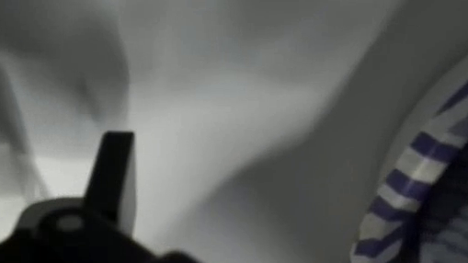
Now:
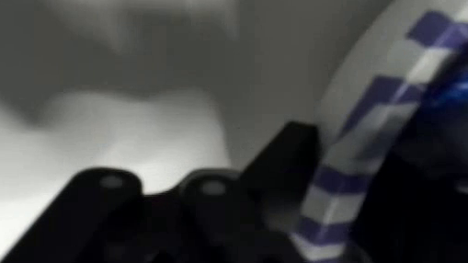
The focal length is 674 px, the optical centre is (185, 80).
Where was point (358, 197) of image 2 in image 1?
moved
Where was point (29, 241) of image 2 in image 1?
on the gripper
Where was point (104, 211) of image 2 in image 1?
on the gripper
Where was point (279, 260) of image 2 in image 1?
on the gripper
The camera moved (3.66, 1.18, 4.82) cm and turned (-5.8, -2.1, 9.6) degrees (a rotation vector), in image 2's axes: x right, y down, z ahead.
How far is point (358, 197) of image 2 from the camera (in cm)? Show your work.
In image 1: it moved, so can't triangulate
Depth ≈ 12.6 cm
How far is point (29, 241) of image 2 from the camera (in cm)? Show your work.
In image 1: it moves with the camera, so can't triangulate
Depth ≈ 10.9 cm
